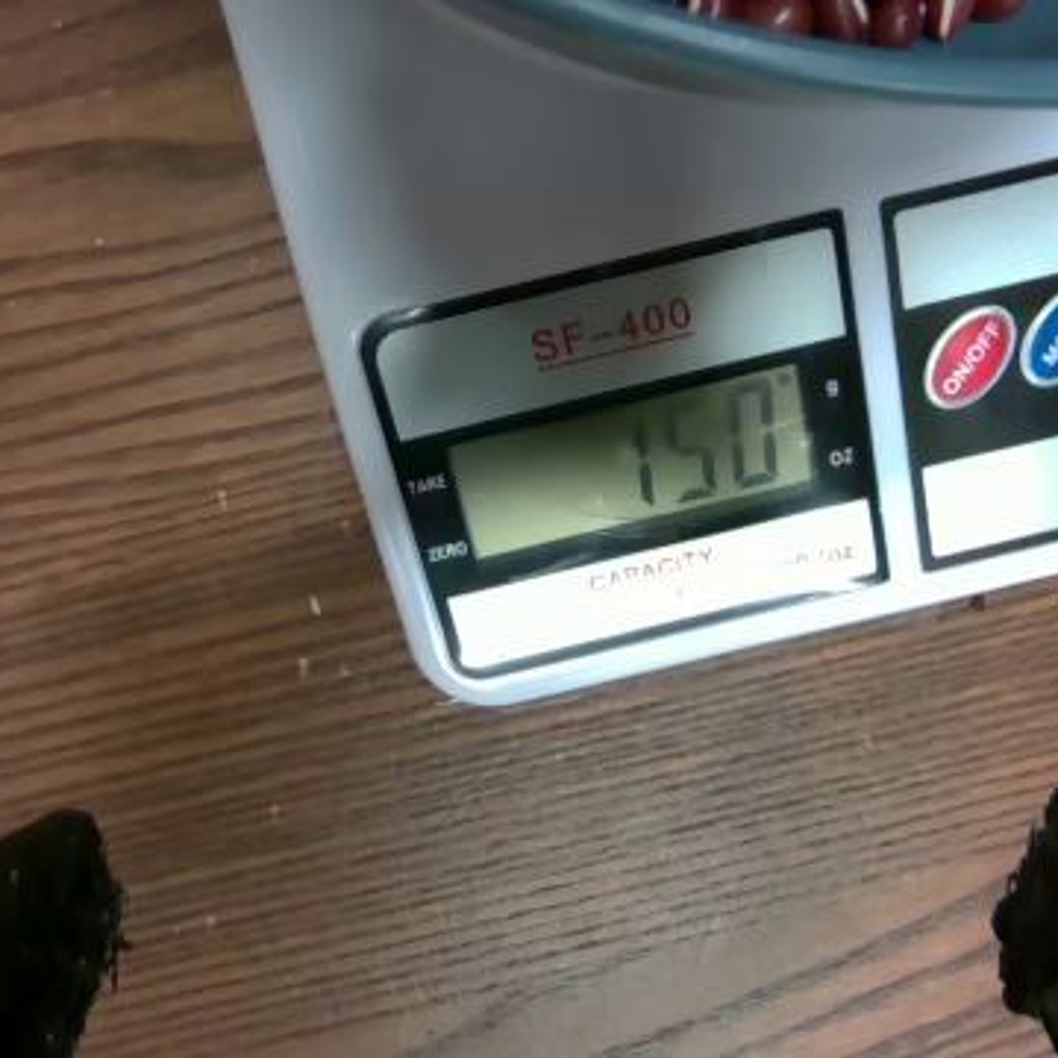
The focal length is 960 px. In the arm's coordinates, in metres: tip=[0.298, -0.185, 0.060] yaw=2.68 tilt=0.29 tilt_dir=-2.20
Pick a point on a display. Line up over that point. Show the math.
Display: at (692, 451)
Going straight down, the gripper lands at: (558, 690)
Error right in the image ≈ 0.019 m
Error up in the image ≈ 0.038 m
Image right, in the arm's axes = (cos(yaw), sin(yaw)) = (cos(2.68), sin(2.68)) = (-0.895, 0.445)
Image up, in the arm's axes = (-sin(yaw), cos(yaw)) = (-0.445, -0.895)
Move = error right × image right + error up × image up = 0.019 × (-0.895, 0.445) + 0.038 × (-0.445, -0.895) = (-0.034, -0.026) m
Target = tip + move = (0.298, -0.185) + (-0.034, -0.026) = (0.264, -0.211) m
Distance to move = √((-0.034)² + (-0.026)²) = 0.043 m
Lined up before the move (within 0.02 m)? 0.043 ≥ 0.02, so no
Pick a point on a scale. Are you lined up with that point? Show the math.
Scale: at (797, 368)
Going straight down, the gripper lands at: (558, 690)
Error right in the image ≈ 0.033 m
Error up in the image ≈ 0.050 m
Image right, in the arm's axes = (cos(yaw), sin(yaw)) = (cos(2.68), sin(2.68)) = (-0.895, 0.445)
Image up, in the arm's axes = (-sin(yaw), cos(yaw)) = (-0.445, -0.895)
Move = error right × image right + error up × image up = 0.033 × (-0.895, 0.445) + 0.050 × (-0.445, -0.895) = (-0.052, -0.030) m
Target = tip + move = (0.298, -0.185) + (-0.052, -0.030) = (0.246, -0.215) m
Distance to move = √((-0.052)² + (-0.030)²) = 0.060 m
Lined up (within 0.02 m)? 0.060 ≥ 0.02, so no
